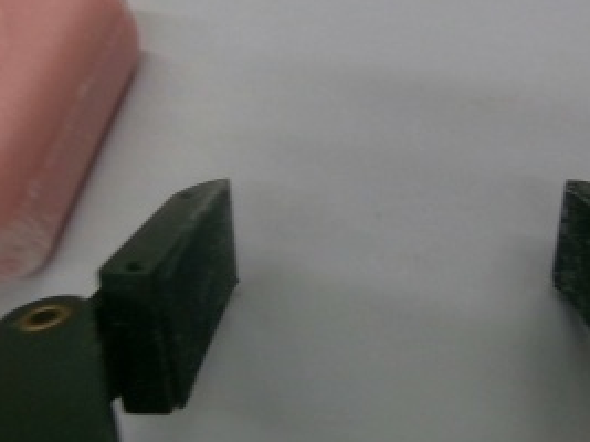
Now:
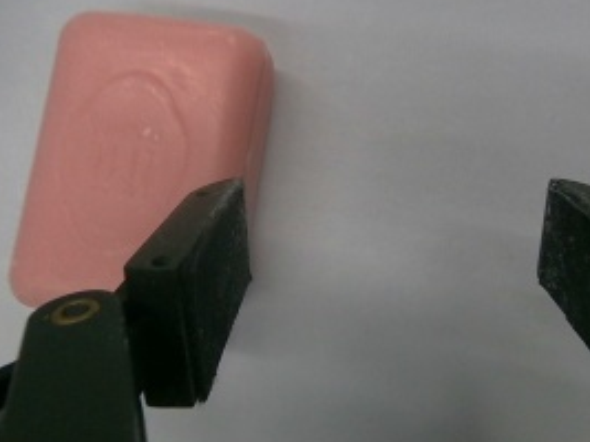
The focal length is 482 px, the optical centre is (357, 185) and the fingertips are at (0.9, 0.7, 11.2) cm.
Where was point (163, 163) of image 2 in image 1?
out of view
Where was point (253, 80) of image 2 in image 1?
[104, 15]
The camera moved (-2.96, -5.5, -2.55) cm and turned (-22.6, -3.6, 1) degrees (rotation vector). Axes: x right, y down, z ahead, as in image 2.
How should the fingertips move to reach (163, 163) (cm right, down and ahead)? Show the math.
Match in image 1: out of view, so can't triangulate
Depth: about 11.4 cm
Right of the camera = (x - centre x) * depth / focal length = (163 - 357) * 11.4 / 482 = -4.6 cm
Down from the camera = (y - centre y) * depth / focal length = (163 - 185) * 11.4 / 482 = -0.5 cm
Offset = (right, down, depth) - fingertips = (-4.6, -0.5, 11.4) - (0.9, 0.7, 11.2) = (-5.5, -1.2, 0.2) cm
Would closing now pinch that exact spot? no
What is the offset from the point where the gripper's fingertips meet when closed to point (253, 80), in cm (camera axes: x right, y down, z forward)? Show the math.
Match in image 1: (104, 15)
Lens distortion: small
With the camera's turn undone = (104, 15) rotated by (22.6, 3.6, -1) degrees = (77, -231)
Shift in y = -231 - 80 = -311 px
Pixels from centre = -231 - 185 = -416 px
Depth = (focal length * move down - pixels from centre * move ahead) / shift = (482 * (-5.5) - (-416) * (-2.55)) / (-311) = (-2651 - 1060.8) / (-311) = -3711.8 / (-311) = 11.9 cm
Right of the camera = (x - centre x) * depth / focal length = (253 - 357) * 11.9 / 482 = -2.6 cm
Down from the camera = (y - centre y) * depth / focal length = (80 - 185) * 11.9 / 482 = -2.6 cm
Offset = (right, down, depth) - fingertips = (-2.6, -2.6, 11.9) - (0.9, 0.7, 11.2) = (-3.5, -3.3, 0.7) cm
Would closing now pinch that exact spot? no
